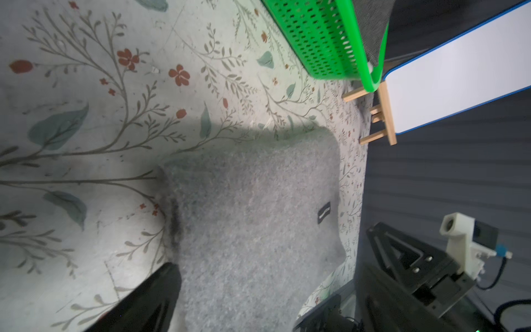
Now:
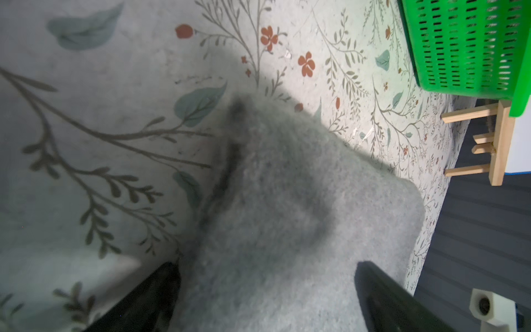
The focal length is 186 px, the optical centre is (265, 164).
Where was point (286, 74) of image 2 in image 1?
[158, 87]
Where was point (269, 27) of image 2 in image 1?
[126, 50]
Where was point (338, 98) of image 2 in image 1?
[224, 98]
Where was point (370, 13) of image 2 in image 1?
[240, 23]
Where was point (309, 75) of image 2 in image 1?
[186, 84]
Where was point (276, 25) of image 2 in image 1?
[133, 47]
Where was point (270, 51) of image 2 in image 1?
[133, 70]
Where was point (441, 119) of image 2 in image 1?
[343, 99]
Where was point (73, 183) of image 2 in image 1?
out of view
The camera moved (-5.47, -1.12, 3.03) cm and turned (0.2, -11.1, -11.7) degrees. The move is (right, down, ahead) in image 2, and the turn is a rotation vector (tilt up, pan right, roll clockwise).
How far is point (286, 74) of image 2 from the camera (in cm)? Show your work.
In image 1: (158, 87)
Lens distortion: small, but non-square pixels can throw off triangulation
Depth by eye ≈ 12.6 cm
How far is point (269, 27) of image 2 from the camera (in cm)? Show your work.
In image 1: (126, 50)
Lens distortion: small, but non-square pixels can throw off triangulation
Depth by eye ≈ 11.2 cm
